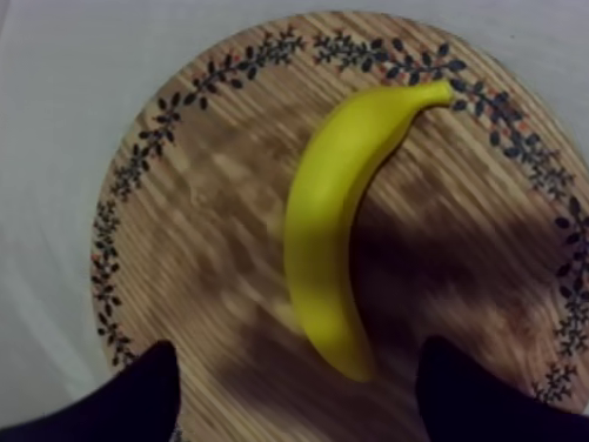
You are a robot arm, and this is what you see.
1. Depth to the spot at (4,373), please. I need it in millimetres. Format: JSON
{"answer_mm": 399}
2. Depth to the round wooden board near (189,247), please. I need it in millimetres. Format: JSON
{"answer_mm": 294}
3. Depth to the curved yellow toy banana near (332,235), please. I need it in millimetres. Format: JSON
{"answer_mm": 234}
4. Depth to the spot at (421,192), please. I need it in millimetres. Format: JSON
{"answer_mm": 241}
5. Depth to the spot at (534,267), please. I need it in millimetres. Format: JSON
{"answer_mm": 219}
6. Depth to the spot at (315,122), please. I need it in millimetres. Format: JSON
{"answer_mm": 260}
